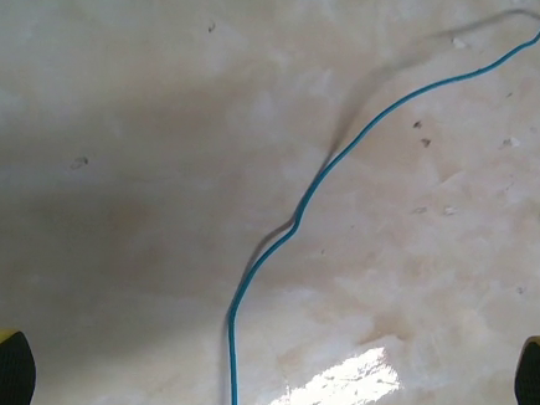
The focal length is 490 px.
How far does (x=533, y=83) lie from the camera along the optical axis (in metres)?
0.245

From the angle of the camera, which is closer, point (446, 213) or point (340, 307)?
point (340, 307)

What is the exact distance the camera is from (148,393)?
0.160 meters

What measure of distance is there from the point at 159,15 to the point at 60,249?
0.289 ft

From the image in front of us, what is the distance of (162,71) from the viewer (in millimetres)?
172

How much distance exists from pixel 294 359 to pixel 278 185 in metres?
0.064

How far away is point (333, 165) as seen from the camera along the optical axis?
195 millimetres

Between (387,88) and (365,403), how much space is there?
128mm

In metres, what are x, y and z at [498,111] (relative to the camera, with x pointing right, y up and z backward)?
(0.111, 0.044, -0.233)

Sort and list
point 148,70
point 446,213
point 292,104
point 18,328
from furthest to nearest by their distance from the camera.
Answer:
point 446,213 → point 292,104 → point 148,70 → point 18,328

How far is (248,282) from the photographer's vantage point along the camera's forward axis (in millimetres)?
176

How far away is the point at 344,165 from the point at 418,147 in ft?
0.130

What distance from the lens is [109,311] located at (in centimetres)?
15.7

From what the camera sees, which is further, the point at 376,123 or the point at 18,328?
the point at 376,123

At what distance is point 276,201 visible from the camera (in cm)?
18.4

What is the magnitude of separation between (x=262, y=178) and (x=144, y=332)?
67 mm

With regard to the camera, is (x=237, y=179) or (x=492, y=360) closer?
(x=237, y=179)

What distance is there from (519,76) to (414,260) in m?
0.115

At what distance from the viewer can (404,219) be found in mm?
205

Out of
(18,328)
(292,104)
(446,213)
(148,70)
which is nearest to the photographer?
(18,328)

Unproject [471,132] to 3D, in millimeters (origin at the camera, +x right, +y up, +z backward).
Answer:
(94, 33, -225)

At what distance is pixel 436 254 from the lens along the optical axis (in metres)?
0.210

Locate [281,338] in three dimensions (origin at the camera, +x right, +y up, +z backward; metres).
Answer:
(0.004, -0.049, -0.179)
